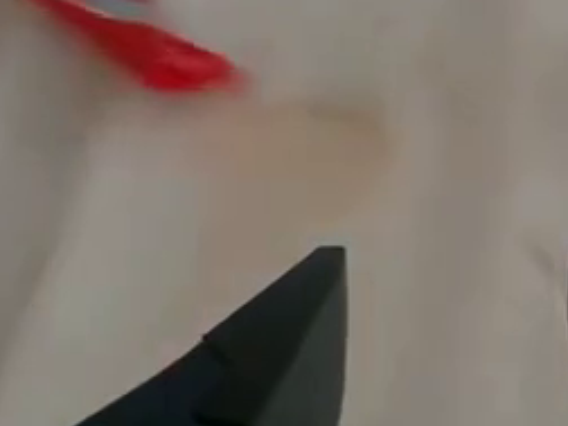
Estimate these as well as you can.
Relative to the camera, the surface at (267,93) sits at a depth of 0.244 m.
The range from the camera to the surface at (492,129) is 0.234 m.
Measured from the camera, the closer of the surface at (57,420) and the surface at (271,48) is the surface at (57,420).
